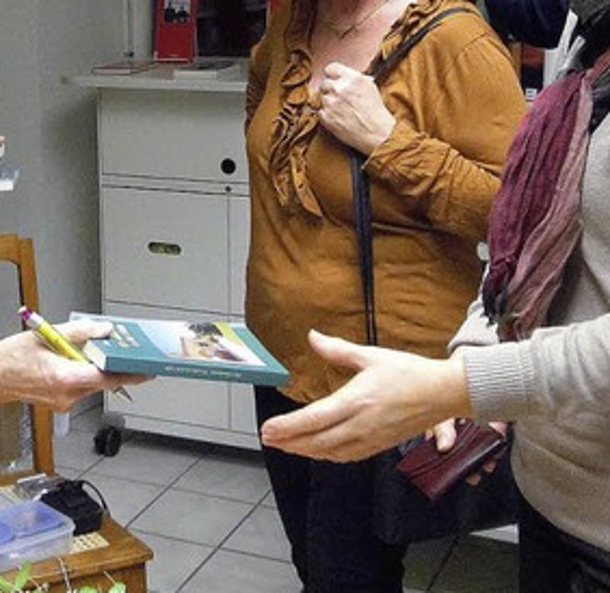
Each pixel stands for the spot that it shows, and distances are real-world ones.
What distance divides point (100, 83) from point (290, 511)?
1.78 metres

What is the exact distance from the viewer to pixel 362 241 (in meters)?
1.69

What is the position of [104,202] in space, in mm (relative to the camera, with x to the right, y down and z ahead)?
(-589, -275, 3515)

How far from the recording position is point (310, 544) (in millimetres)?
1824

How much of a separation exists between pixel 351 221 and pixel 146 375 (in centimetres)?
58

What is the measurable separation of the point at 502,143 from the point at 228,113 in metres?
1.74

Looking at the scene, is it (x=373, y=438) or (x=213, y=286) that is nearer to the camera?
(x=373, y=438)

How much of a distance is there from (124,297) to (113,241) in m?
0.18

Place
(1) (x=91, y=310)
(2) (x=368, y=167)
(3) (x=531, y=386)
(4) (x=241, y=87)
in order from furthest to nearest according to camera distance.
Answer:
(1) (x=91, y=310) > (4) (x=241, y=87) > (2) (x=368, y=167) > (3) (x=531, y=386)

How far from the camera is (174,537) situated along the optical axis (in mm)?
3163

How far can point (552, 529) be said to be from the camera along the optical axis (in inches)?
52.6

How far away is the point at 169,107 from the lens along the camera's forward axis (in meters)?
3.36

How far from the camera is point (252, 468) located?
11.8 feet

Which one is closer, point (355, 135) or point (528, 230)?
point (528, 230)

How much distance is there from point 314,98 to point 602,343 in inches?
28.4

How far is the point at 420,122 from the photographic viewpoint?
66.4 inches

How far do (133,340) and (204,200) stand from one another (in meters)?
2.16

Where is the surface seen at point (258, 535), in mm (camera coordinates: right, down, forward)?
(-124, 606, 3181)

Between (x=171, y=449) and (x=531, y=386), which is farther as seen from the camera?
(x=171, y=449)

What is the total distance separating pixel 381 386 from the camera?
120cm

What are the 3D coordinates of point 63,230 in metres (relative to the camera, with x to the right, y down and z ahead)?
(-0.79, -0.21, 3.89)

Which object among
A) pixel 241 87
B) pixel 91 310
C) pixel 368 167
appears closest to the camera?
pixel 368 167

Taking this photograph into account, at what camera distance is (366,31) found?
1.75 m
